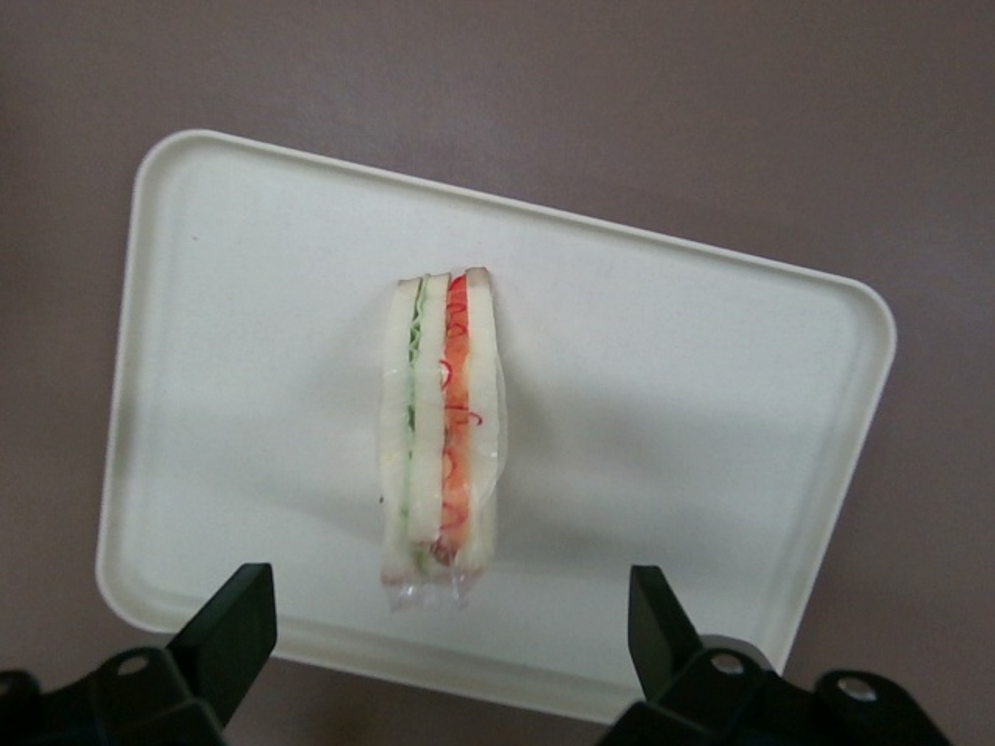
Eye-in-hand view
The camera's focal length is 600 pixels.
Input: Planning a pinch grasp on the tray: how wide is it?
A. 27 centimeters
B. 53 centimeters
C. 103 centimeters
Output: A.
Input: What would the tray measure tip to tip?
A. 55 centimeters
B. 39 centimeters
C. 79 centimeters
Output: B.
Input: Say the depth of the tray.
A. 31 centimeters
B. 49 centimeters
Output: A.
